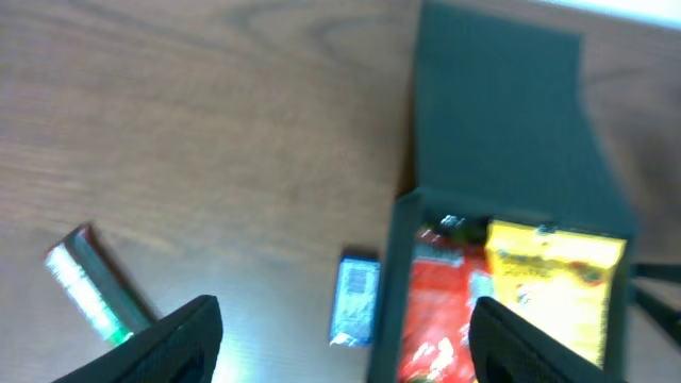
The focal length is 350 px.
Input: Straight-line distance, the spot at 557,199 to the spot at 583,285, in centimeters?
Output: 7.8 centimeters.
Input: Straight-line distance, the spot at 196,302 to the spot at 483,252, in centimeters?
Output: 28.1 centimeters.
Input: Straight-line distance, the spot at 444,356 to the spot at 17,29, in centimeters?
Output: 51.5 centimeters.
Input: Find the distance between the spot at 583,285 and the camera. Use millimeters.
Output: 298 millimeters.
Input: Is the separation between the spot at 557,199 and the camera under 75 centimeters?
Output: Yes.
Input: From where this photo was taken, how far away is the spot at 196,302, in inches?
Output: 3.4 inches.
